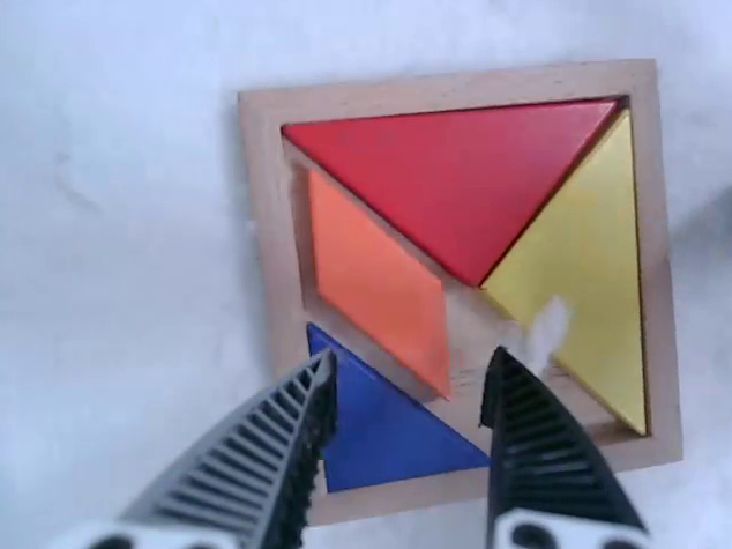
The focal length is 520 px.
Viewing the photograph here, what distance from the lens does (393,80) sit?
0.15 meters

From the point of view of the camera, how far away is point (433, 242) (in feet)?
0.50

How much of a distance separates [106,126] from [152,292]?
47 mm

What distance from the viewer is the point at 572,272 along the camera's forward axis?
0.517ft

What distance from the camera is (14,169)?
0.461 ft

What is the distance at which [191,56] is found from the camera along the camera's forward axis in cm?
14.6

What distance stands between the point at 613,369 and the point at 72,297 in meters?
0.16

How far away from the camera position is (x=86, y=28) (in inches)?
5.58

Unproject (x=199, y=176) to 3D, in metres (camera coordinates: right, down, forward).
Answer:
(-0.047, -0.028, 0.147)

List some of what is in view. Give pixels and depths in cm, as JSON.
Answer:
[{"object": "tray", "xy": [260, 229], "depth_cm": 14.9}, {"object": "red triangle", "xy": [460, 172], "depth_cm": 15.2}, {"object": "orange parallelogram", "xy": [372, 280], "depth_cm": 15.0}, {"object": "blue triangle", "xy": [379, 425], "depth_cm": 15.3}, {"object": "yellow triangle", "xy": [581, 275], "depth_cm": 15.8}]

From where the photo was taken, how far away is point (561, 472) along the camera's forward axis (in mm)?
89

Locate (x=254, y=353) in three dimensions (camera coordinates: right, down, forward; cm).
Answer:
(-3.2, 2.3, 15.1)

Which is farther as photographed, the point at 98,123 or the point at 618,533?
the point at 98,123

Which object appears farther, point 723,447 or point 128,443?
point 723,447

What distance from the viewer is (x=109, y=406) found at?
0.15m

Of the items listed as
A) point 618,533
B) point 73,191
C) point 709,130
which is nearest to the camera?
point 618,533

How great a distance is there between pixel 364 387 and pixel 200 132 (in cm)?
8.6

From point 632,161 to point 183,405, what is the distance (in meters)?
0.15
